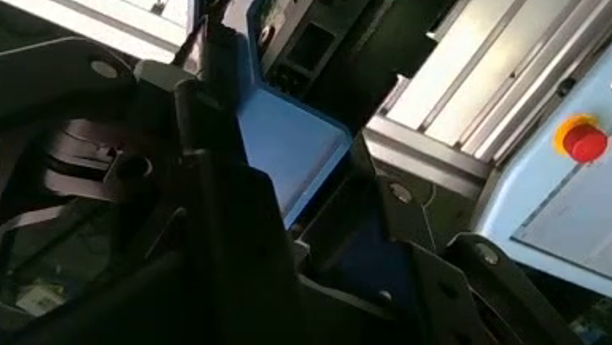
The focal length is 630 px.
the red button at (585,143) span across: 1.1 in
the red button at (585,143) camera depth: 18.3 in
